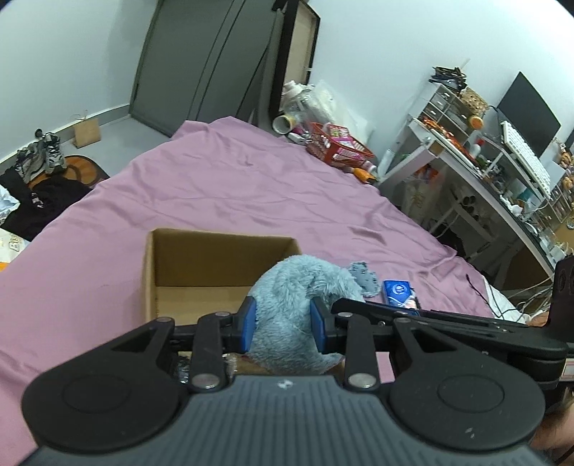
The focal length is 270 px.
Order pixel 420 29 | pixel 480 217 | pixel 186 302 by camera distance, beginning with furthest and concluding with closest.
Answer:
pixel 480 217
pixel 420 29
pixel 186 302

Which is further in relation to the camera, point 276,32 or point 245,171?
point 276,32

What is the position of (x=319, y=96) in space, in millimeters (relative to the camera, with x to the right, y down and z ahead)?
(128, -525, 879)

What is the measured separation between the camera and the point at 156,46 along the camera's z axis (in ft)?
3.289

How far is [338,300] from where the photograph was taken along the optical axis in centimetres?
14.3

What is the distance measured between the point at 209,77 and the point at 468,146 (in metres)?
1.159

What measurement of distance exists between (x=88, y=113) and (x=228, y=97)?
0.744 m

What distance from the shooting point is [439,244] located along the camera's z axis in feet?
2.123

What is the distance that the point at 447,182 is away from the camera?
922 millimetres

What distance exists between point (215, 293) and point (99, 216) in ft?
0.602

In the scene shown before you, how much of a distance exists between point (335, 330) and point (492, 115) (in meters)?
1.147

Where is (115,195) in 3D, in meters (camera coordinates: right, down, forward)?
(-0.235, -0.061, 0.316)

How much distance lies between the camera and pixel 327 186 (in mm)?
579

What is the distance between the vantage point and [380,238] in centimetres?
51.3

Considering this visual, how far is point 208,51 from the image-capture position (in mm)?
984

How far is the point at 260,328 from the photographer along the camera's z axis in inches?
5.30

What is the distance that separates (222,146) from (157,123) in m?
1.061

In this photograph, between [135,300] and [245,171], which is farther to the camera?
[245,171]

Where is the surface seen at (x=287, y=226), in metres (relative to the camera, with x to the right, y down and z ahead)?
(0.005, -0.020, 0.426)

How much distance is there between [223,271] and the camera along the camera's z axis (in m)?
0.289

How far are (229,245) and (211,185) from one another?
0.196 meters

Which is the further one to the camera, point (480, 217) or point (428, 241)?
point (480, 217)

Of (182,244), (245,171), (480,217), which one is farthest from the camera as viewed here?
(480,217)
